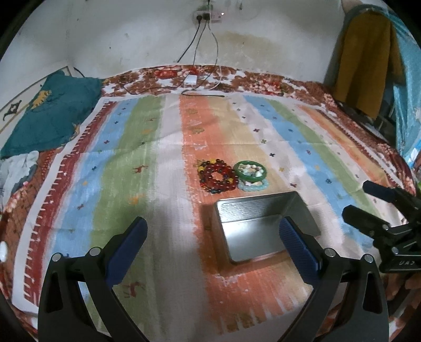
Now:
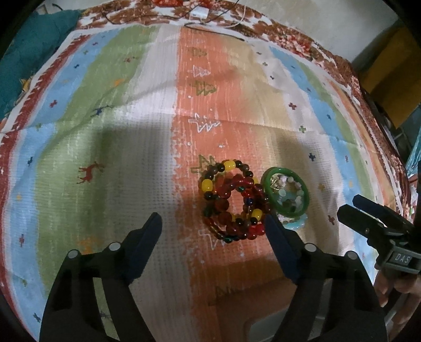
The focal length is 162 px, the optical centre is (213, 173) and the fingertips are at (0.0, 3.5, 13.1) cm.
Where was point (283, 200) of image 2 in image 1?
[247, 175]
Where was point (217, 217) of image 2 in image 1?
[207, 183]
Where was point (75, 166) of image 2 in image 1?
[130, 167]
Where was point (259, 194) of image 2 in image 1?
[232, 173]
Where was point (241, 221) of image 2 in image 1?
[220, 184]
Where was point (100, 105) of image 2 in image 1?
[142, 141]
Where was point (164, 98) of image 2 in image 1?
[176, 137]
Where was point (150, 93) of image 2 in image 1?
[168, 135]
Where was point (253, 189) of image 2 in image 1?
[227, 171]
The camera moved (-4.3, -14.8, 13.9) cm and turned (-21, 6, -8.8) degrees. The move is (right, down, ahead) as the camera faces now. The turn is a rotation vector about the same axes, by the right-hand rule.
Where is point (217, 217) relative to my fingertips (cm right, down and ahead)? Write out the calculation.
In image 1: (207, 183)
Lens distortion: small
With the camera's turn undone = (207, 183) rotated by (21, -6, 8.8) degrees = (192, 119)
Disparity in y = 119 - 217 = -98 px
Pixels from centre = 119 - 173 = -54 px
Depth = (focal length · move down - pixels from centre · move ahead) / disparity = (162 · (-14.8) - (-54) · 13.9) / (-98) = (-2397.6 - (-750.6)) / (-98) = -1647 / (-98) = 16.8 cm
Right of the camera = (x - centre x) · depth / focal length = (217 - 213) · 16.8 / 162 = 0.4 cm
Down from the camera = (y - centre y) · depth / focal length = (217 - 173) · 16.8 / 162 = 4.6 cm
Offset = (right, down, depth) - fingertips = (0.4, 4.6, 16.8) - (0.0, 3.5, 13.1) = (0.4, 1.1, 3.7) cm
Between the fingers? no
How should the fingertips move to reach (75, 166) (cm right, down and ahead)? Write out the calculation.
In image 1: (130, 167)
Lens distortion: large, but it mostly cancels out here
With the camera's turn undone = (130, 167) rotated by (21, -6, 8.8) degrees = (104, 84)
Disparity in y = 84 - 166 = -82 px
Pixels from centre = 84 - 173 = -89 px
Depth = (focal length · move down - pixels from centre · move ahead) / disparity = (162 · (-14.8) - (-89) · 13.9) / (-82) = (-2397.6 - (-1237.1)) / (-82) = -1160.5 / (-82) = 14.2 cm
Right of the camera ≈ -16.5 cm
Down from the camera ≈ -0.9 cm
Offset = (right, down, depth) - fingertips = (-16.5, -0.9, 14.2) - (0.0, 3.5, 13.1) = (-16.5, -4.4, 1.1) cm
Between the fingers? no
